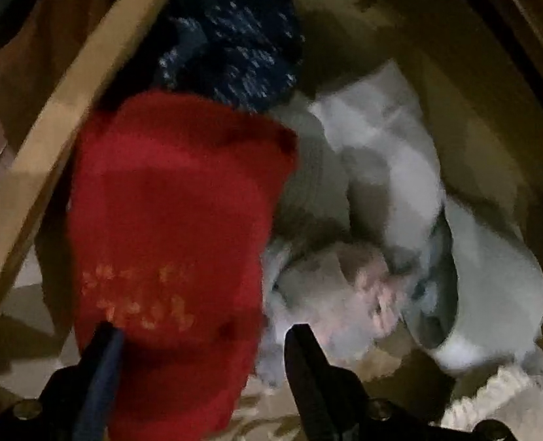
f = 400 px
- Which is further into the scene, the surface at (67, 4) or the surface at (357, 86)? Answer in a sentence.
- The surface at (357, 86) is more distant.
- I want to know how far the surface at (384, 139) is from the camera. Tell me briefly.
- Approximately 178mm.
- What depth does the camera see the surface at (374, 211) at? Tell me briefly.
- About 188mm.
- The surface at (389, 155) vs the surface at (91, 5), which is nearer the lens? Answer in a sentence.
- The surface at (91, 5) is the nearer one.
